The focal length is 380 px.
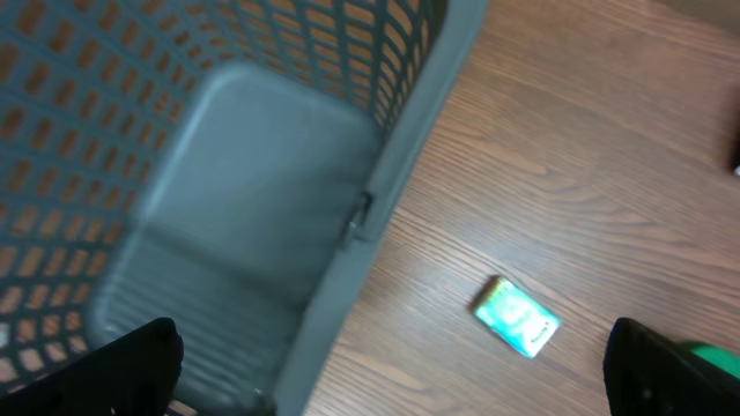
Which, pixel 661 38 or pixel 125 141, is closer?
pixel 125 141

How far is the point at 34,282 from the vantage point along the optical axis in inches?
13.16

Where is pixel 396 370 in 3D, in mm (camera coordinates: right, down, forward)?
(28, 180, 417)

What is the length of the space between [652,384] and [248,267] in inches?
15.43

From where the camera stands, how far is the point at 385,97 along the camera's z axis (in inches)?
14.16

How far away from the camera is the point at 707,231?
421 mm

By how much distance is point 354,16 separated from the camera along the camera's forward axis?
0.892 ft

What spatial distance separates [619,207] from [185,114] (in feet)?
1.667

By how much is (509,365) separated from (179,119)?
460 millimetres

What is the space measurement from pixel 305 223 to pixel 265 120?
0.425ft

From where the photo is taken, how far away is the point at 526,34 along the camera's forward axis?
1.507 ft

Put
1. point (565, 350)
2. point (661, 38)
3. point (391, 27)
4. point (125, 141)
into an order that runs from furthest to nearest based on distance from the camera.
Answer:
point (661, 38) > point (565, 350) > point (125, 141) > point (391, 27)

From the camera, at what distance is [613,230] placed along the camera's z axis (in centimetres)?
42.5

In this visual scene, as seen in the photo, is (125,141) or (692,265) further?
(692,265)

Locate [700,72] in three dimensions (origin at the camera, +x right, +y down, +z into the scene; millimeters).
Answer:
(392, -163, 443)

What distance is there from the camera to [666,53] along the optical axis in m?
0.448

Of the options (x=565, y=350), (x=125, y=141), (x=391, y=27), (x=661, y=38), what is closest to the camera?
(x=391, y=27)

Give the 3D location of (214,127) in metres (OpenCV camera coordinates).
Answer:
(-0.182, -0.095, 0.436)

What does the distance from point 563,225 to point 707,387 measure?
0.399 m

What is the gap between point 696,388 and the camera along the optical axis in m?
0.066

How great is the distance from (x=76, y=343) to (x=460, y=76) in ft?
1.690

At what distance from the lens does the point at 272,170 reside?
429mm

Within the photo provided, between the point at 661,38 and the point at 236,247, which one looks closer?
the point at 236,247
